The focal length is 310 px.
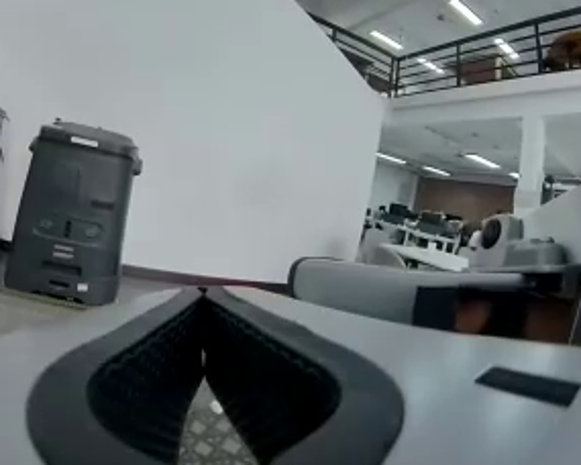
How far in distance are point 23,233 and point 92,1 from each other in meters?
1.655

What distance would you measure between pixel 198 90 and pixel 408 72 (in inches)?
185.17

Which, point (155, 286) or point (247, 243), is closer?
point (155, 286)

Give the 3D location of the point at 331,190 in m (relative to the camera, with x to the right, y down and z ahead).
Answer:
(0.381, -0.375, 2.919)

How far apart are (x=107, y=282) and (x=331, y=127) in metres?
2.217

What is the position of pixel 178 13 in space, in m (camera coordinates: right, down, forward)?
(-0.750, -1.573, 1.738)

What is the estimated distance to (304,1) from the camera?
6410 millimetres

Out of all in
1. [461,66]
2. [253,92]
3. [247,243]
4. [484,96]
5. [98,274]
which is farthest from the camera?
[461,66]

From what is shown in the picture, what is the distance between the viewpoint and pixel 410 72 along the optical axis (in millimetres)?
5226

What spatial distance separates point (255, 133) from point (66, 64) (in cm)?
151.9

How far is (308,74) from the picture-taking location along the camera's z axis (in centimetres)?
246.5

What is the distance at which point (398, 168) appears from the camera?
8.922m

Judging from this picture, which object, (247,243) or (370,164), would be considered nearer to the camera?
(247,243)

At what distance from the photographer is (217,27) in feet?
6.318

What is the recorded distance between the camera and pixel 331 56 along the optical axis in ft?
8.366

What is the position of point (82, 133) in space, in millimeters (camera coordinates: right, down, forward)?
(-937, -414, 1134)

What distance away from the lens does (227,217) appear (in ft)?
7.860

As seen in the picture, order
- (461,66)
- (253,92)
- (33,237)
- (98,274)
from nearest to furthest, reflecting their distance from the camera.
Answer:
(33,237) < (98,274) < (253,92) < (461,66)

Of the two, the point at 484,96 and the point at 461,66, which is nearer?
the point at 484,96

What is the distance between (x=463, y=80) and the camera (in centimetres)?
468.0

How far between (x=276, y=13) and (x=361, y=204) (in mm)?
1991

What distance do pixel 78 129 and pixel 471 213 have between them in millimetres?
9913

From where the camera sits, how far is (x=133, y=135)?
1.830 m
